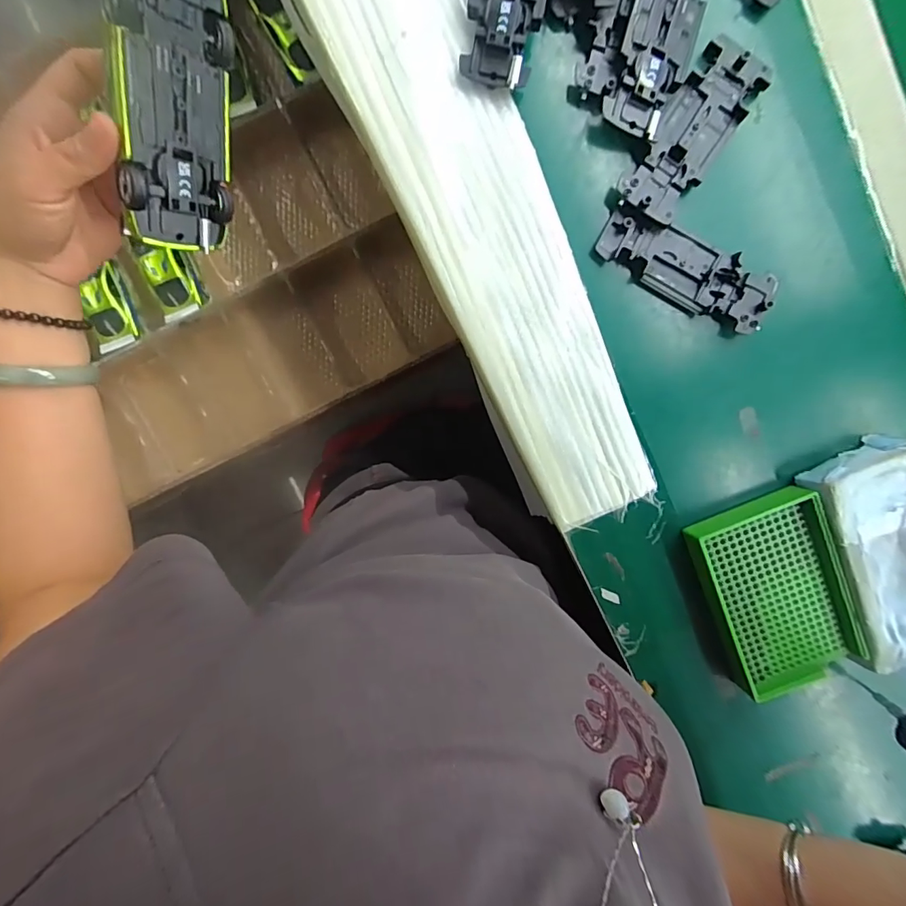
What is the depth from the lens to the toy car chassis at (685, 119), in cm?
31.4
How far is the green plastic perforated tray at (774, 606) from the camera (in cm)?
34.9
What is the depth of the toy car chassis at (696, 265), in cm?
32.3
